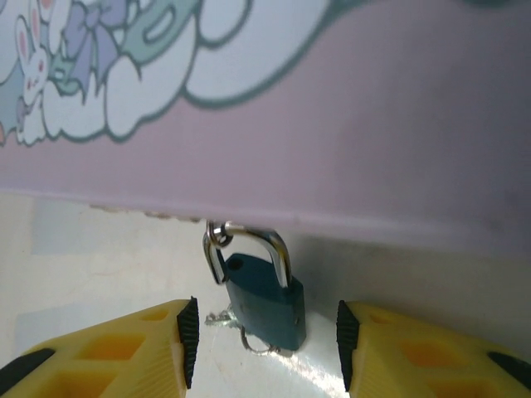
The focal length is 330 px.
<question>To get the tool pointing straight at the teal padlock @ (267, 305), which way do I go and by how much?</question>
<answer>0 millimeters to the left and 4 millimeters up should do it.</answer>
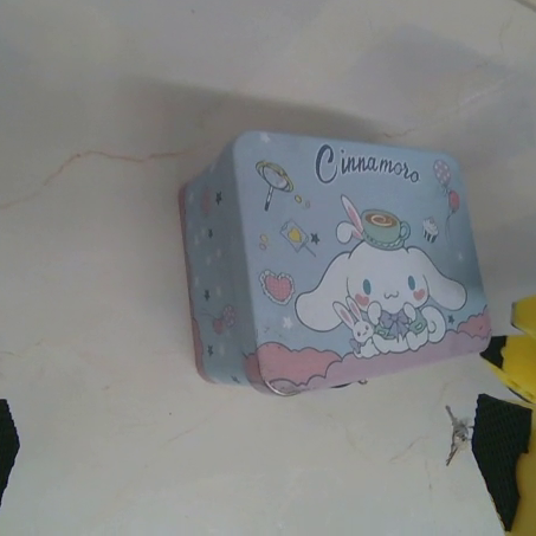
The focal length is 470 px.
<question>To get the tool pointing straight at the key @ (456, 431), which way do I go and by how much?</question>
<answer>172 millimeters to the right and 213 millimeters down should do it.</answer>
